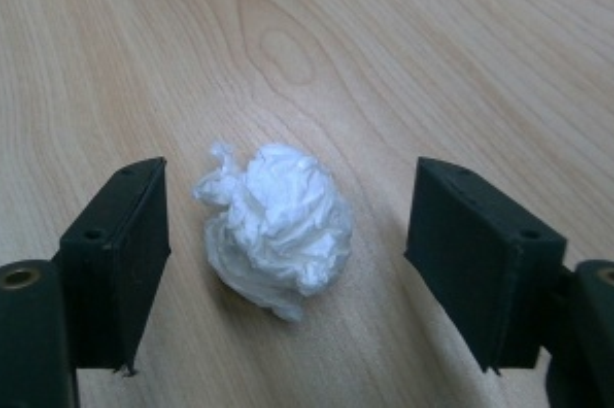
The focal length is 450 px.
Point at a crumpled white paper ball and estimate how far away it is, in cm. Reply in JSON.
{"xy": [281, 227], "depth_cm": 9.1}
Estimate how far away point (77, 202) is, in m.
0.128
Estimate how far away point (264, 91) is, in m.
0.139
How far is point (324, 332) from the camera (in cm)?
10.8
